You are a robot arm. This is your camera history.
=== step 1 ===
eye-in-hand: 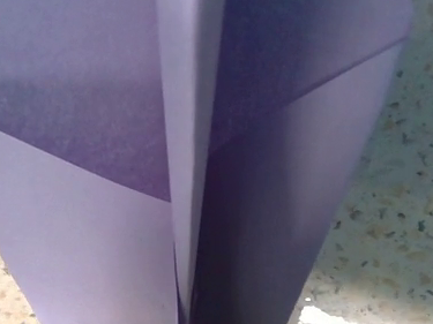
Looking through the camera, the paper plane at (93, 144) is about 0.080 m away.
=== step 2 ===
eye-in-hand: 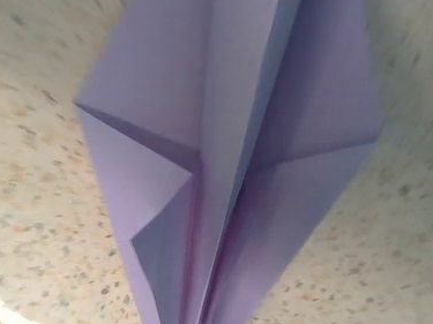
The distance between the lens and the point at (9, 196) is 0.182 m.
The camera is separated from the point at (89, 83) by 0.184 m.
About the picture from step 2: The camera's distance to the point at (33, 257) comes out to 0.182 m.
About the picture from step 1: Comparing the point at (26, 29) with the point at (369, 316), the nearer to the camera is the point at (26, 29).
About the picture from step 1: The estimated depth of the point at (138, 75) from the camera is 0.080 m.
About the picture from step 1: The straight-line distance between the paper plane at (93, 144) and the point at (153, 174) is 0.012 m.
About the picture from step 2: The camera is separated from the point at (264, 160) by 0.172 m.
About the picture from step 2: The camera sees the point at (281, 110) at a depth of 0.174 m.
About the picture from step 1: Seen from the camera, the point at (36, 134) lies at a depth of 0.079 m.
